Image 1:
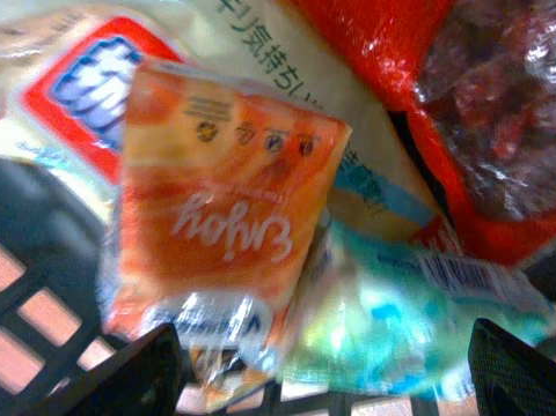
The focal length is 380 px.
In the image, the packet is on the right.
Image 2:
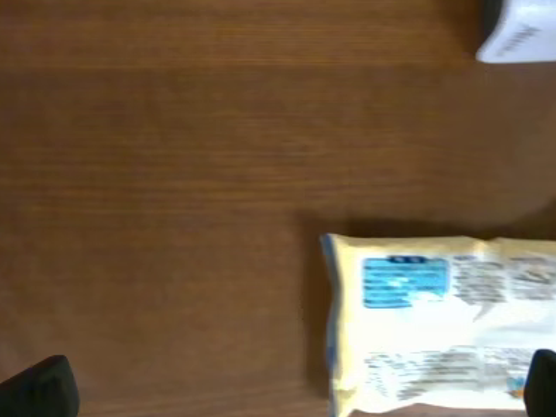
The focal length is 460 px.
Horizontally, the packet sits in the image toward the right.
